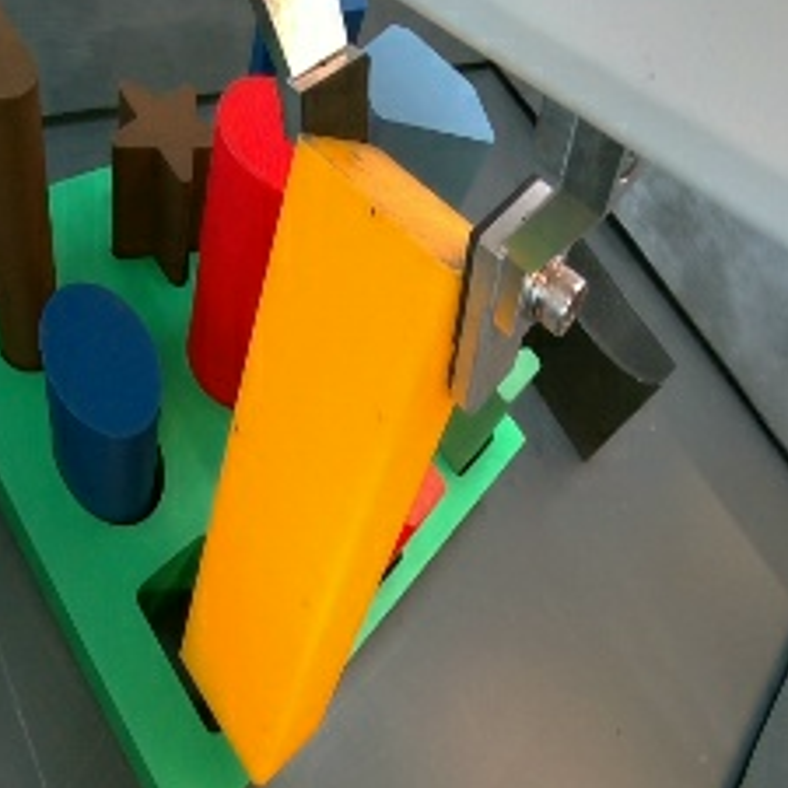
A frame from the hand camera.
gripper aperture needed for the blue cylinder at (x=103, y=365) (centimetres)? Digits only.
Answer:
3.6
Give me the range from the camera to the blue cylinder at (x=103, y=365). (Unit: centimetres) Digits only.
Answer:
19.3
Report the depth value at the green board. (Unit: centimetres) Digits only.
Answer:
21.1
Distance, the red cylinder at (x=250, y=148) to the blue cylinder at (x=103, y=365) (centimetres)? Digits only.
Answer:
7.8
